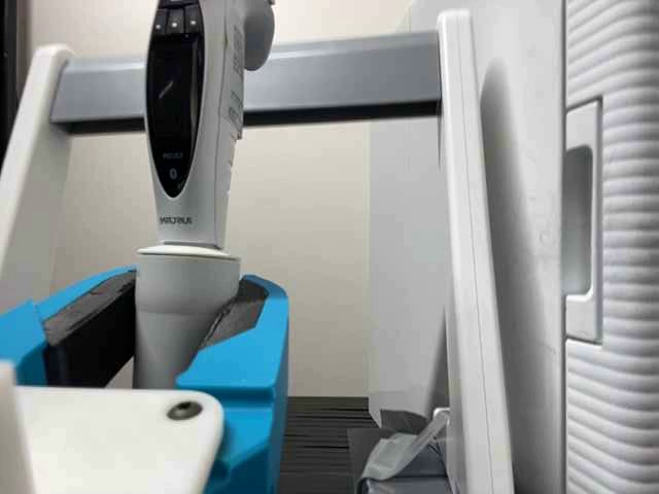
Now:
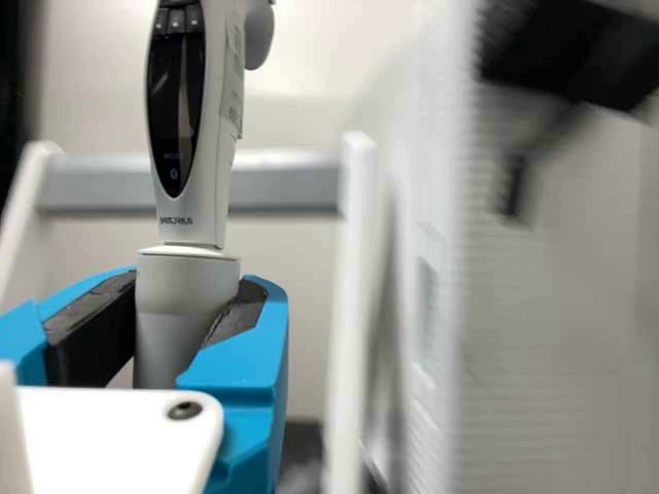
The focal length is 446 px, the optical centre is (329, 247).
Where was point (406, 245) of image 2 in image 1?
[519, 136]
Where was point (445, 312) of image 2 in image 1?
[615, 189]
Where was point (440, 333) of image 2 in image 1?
[605, 220]
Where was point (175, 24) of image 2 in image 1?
on the gripper
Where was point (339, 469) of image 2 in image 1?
[469, 404]
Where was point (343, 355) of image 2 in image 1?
[457, 267]
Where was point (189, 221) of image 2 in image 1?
moved
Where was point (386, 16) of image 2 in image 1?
out of view
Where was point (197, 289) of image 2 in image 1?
moved
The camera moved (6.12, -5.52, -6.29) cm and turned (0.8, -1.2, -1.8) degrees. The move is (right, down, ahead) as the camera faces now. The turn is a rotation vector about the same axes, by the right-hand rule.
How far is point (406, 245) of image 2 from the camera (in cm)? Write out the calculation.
Same point in image 1: (519, 136)
Lens distortion: small
Without the rotation = (519, 136) rotated by (-0.8, 1.2, 1.8) degrees = (533, 148)
Disparity in x = 533 - 406 = 127 px
Pixels from centre = 533 - 329 = 204 px
Depth = (focal length * move right - pixels from centre * move ahead) / disparity = (446 * 6.12 - 204 * (-6.29)) / 127 = (2729.52 - (-1283.16)) / 127 = 4012.68 / 127 = 31.6 cm
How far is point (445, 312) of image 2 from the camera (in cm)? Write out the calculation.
Same point in image 1: (615, 189)
Lens distortion: small
Without the rotation = (615, 189) rotated by (-0.8, 1.2, 1.8) degrees = (630, 204)
Disparity in x = 630 - 445 = 185 px
Pixels from centre = 630 - 329 = 301 px
Depth = (focal length * move right - pixels from centre * move ahead) / disparity = (446 * 6.12 - 301 * (-6.29)) / 185 = (2729.52 - (-1893.29)) / 185 = 4622.81 / 185 = 25.0 cm
